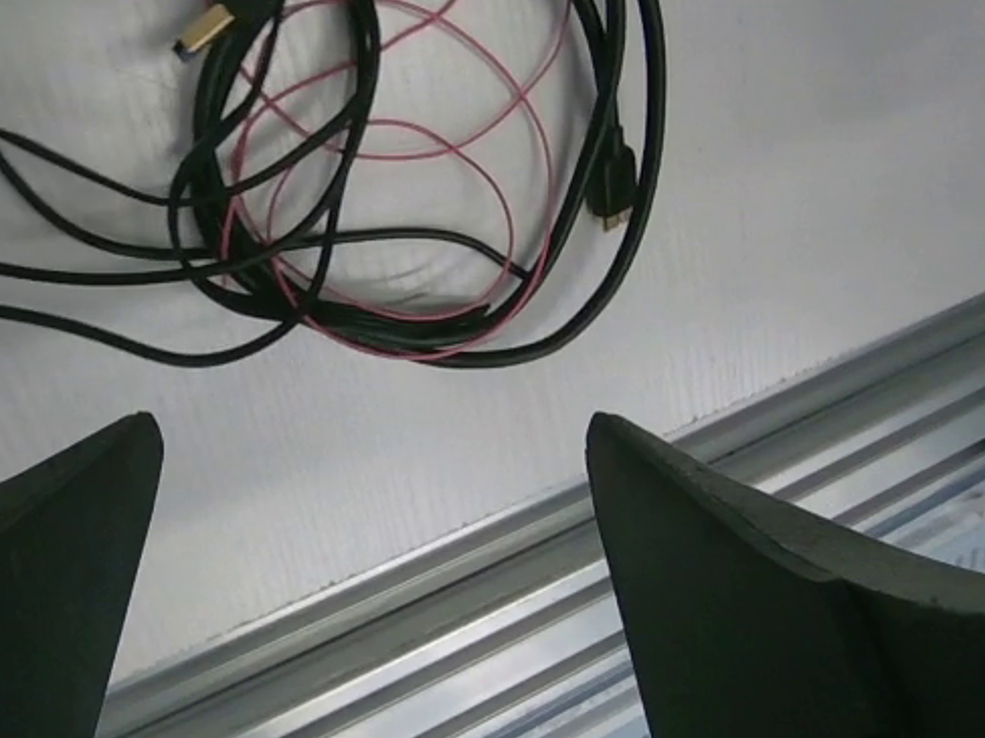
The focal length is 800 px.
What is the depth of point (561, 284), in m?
0.264
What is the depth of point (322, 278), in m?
0.221
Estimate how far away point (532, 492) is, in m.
0.285
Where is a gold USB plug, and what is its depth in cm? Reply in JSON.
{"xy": [215, 19], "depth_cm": 16.7}
